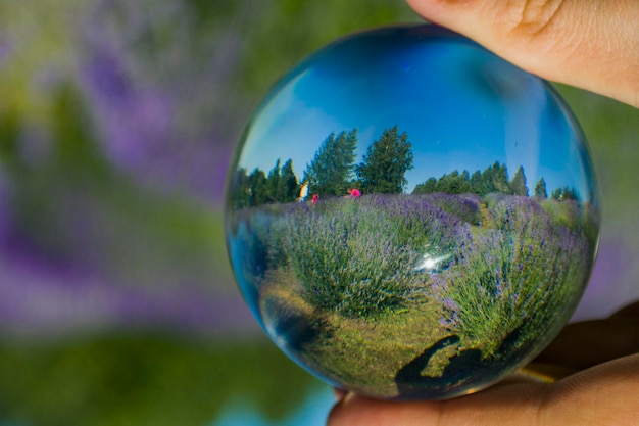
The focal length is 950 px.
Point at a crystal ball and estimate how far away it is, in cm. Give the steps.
Location: (411, 215)
Opposite edges: (255, 110), (568, 319)
Size in the image = sqrt((568 - 255)**2 + (319 - 110)**2) = 376 px
True size ~ 8.0 cm
Distance from the camera = focal length * true size / size in the image = 950 * 8.0 / 376 = 20.2 cm
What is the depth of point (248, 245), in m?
0.22
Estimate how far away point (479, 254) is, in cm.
19.7
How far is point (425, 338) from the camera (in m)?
0.20
